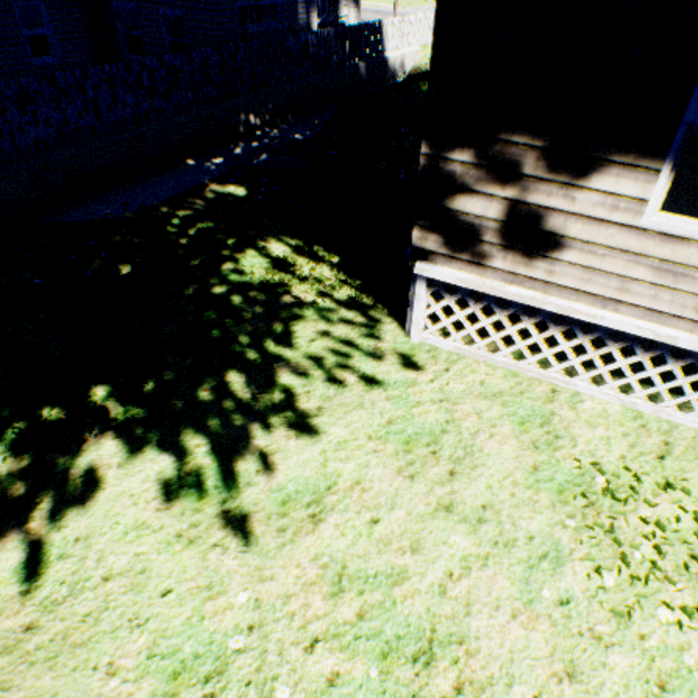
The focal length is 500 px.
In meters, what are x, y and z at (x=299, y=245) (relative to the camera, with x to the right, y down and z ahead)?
(-0.74, -1.56, 8.01)

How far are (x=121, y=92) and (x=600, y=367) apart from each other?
11.9 meters

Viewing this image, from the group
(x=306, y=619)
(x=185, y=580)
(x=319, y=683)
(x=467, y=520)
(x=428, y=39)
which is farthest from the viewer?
(x=428, y=39)

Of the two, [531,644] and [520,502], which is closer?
[531,644]

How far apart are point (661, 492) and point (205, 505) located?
411cm

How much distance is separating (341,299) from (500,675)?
4.88 m

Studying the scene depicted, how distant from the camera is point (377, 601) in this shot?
11.7 ft

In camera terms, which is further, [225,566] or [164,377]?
[164,377]

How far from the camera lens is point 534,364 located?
5586mm

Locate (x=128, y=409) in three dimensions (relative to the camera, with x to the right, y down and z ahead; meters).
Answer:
(-2.16, 0.63, 5.13)

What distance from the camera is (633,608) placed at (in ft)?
11.3

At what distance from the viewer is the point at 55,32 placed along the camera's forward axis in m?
18.1

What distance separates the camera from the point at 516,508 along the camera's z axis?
4.20m

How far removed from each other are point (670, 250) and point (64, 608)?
555 cm

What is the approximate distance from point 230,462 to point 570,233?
3.79 meters

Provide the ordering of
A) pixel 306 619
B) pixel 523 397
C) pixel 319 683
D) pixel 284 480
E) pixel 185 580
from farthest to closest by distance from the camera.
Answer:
pixel 523 397 → pixel 284 480 → pixel 185 580 → pixel 306 619 → pixel 319 683

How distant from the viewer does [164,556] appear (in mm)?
3877

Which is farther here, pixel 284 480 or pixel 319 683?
pixel 284 480

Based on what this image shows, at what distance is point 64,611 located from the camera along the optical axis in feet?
11.7

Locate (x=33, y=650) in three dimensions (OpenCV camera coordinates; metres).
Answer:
(-2.07, 2.00, 3.35)

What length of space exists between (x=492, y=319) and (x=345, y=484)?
2.52m

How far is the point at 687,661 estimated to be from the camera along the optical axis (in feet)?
10.2

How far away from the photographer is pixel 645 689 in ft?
9.93
